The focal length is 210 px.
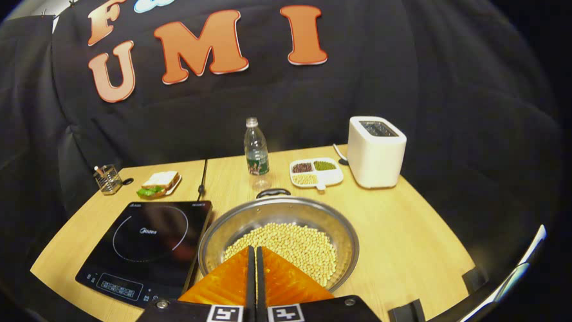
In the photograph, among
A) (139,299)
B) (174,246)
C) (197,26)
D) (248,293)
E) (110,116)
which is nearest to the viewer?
(248,293)

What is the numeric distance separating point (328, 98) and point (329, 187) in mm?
462

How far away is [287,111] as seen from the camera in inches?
32.55

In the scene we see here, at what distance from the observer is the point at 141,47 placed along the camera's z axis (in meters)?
0.596

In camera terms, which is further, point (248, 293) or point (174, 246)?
point (174, 246)

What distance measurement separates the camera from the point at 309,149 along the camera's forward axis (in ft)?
2.680

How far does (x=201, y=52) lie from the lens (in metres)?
0.660

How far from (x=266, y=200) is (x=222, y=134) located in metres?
0.525

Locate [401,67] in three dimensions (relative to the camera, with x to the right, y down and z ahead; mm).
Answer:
(549, -472, 747)

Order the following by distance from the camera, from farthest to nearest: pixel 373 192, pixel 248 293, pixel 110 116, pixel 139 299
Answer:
1. pixel 110 116
2. pixel 373 192
3. pixel 139 299
4. pixel 248 293

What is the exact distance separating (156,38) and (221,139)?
60.1cm

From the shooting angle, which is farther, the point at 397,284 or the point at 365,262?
the point at 365,262

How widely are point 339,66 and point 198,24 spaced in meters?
0.609

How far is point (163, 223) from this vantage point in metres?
0.374

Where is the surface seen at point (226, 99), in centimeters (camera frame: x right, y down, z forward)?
(-23.2, -28.0, 76.5)

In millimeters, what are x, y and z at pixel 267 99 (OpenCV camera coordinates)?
(-67, -279, 794)

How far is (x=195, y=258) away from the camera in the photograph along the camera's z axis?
0.302 metres

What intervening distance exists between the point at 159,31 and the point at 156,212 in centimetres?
81.1

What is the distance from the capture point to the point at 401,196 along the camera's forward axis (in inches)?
18.92

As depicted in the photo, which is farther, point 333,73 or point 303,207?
point 333,73

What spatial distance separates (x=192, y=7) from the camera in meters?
0.556

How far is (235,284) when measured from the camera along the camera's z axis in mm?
92

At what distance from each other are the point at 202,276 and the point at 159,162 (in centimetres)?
74.6
